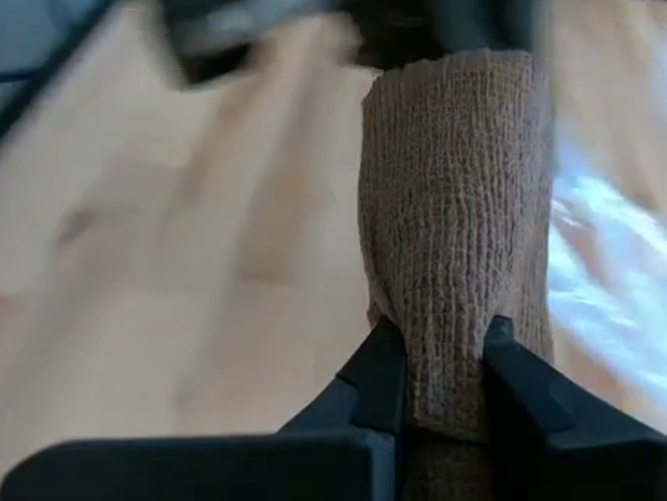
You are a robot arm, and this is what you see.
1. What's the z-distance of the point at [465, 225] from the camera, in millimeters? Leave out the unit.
92
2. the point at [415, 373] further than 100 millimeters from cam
no
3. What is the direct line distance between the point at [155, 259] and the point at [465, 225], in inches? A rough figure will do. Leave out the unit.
8
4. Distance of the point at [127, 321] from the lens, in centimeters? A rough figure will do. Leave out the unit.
23
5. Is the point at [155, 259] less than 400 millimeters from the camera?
yes
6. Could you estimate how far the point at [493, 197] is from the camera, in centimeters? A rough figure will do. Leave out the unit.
9
